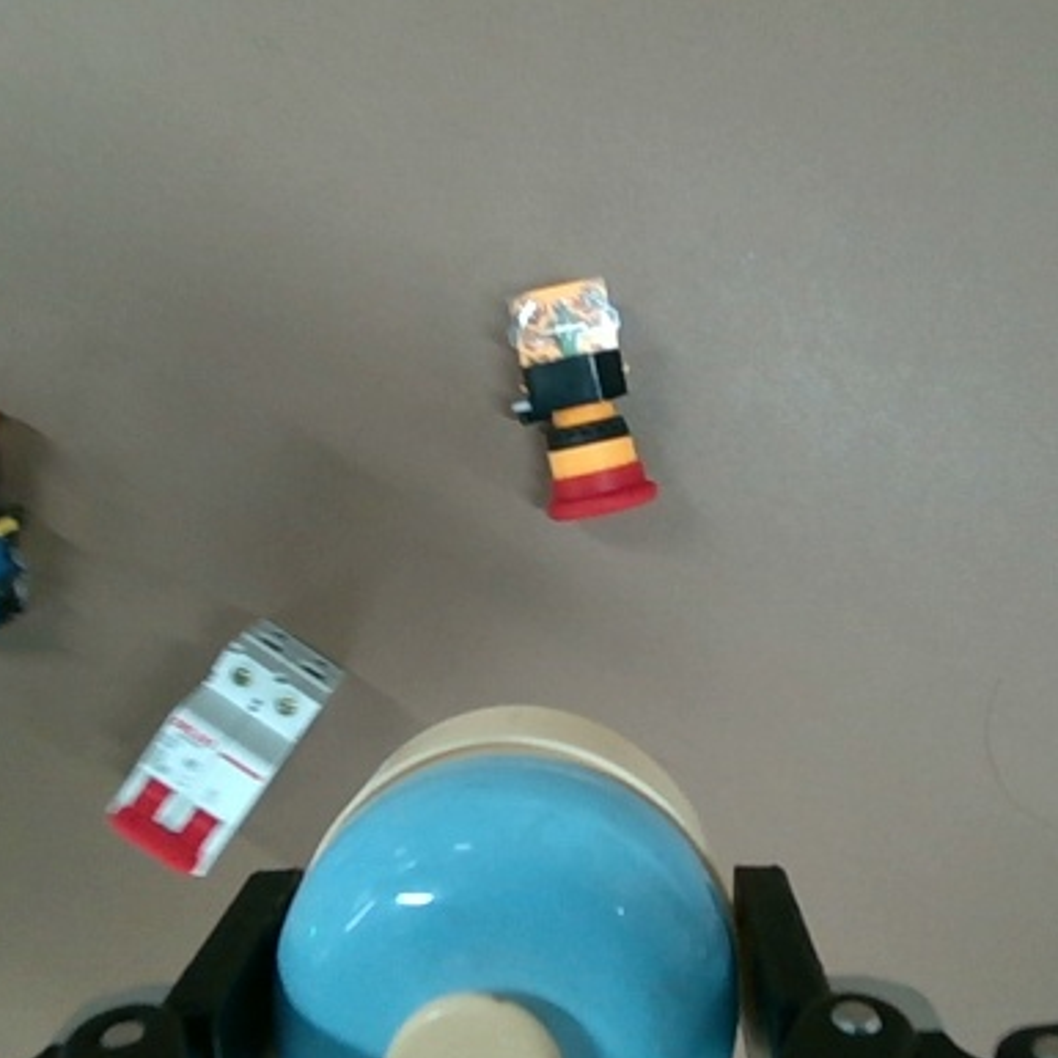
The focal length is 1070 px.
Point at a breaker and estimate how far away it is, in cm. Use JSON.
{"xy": [221, 746], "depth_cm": 32.8}
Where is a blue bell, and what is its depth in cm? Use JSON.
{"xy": [509, 957], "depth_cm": 11.6}
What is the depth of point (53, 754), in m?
0.396
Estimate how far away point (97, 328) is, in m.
0.368
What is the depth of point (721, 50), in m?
0.349
